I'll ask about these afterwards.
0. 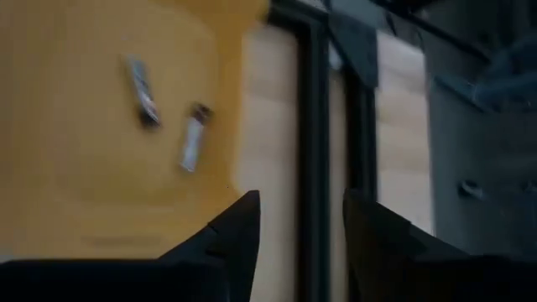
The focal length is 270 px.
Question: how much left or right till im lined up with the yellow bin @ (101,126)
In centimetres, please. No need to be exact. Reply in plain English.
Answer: Approximately 11cm to the left.

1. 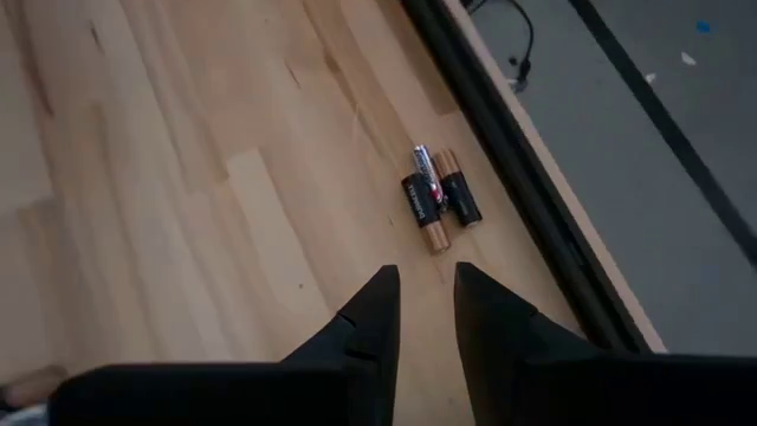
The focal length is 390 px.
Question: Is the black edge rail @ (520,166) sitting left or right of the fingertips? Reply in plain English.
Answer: Easy: right.

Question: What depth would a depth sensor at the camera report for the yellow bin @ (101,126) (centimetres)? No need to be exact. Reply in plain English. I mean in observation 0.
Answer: Somewhere near 16cm.

